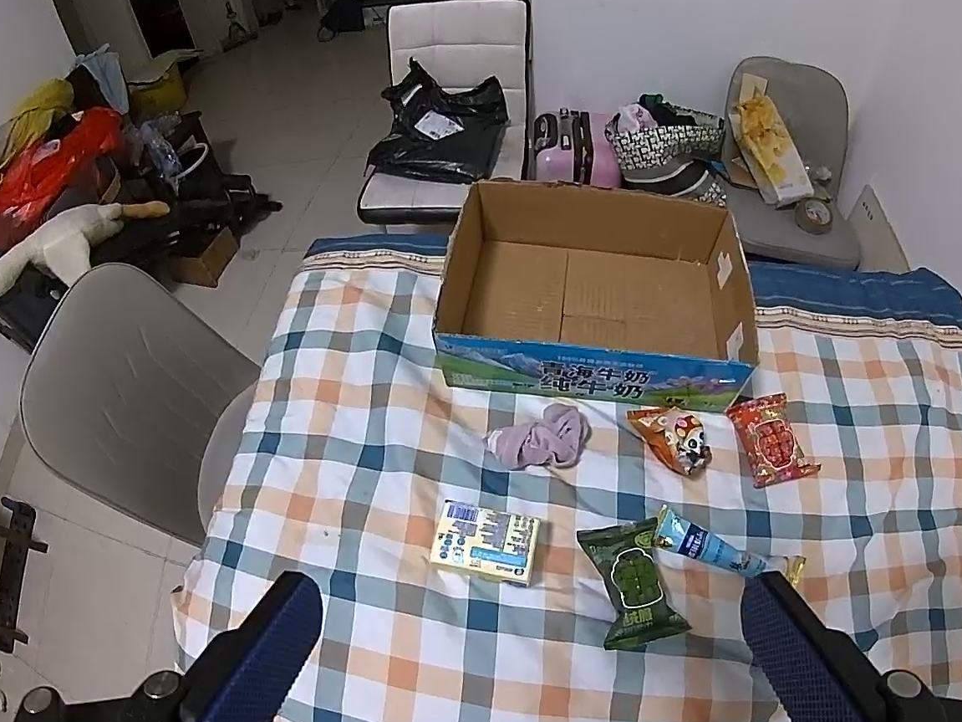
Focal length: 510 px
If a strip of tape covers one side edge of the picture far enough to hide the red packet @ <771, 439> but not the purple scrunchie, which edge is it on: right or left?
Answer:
right
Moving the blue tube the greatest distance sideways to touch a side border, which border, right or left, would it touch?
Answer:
left
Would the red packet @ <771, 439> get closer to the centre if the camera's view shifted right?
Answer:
yes
